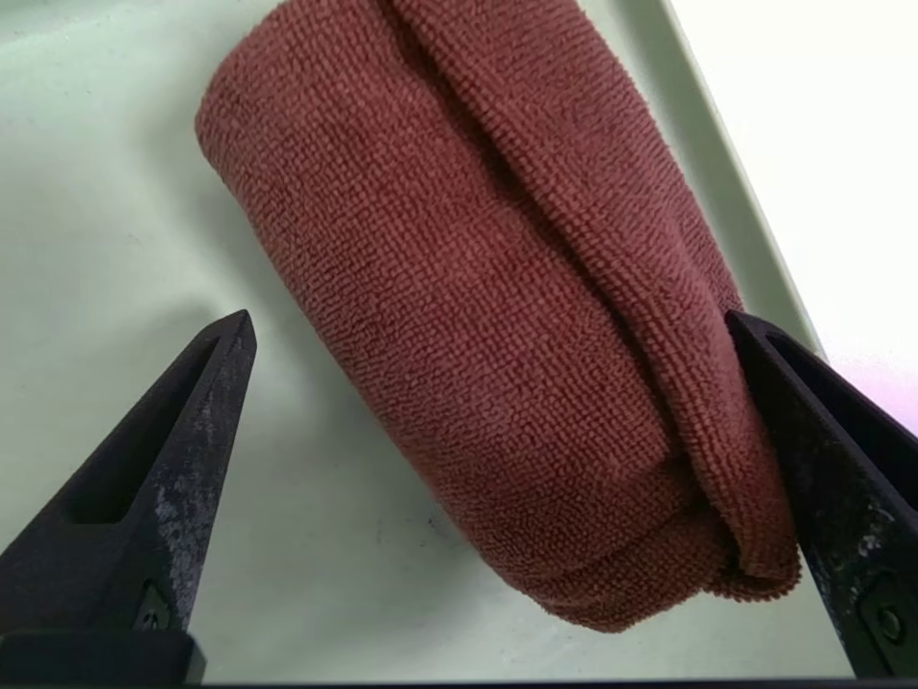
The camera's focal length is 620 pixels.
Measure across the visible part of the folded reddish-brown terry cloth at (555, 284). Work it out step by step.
Real span ≈ 7.2 cm
Edges: (367, 403), (694, 197)
Span in pixels = √((694 - 367)² + (403 - 197)²) = 386 px
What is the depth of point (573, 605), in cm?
11.5
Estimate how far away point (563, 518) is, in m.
0.109
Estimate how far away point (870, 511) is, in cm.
7.7
